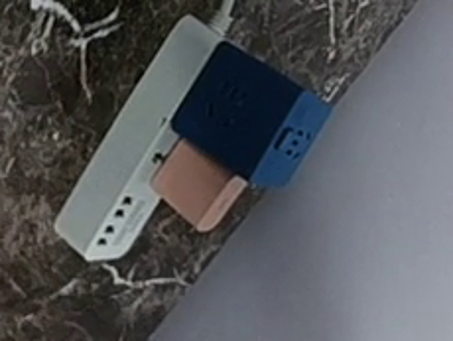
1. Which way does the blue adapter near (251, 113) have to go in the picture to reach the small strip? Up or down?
down
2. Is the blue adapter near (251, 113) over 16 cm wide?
no
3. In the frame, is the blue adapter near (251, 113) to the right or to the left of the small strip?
right
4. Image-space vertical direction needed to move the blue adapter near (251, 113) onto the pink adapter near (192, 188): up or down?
down
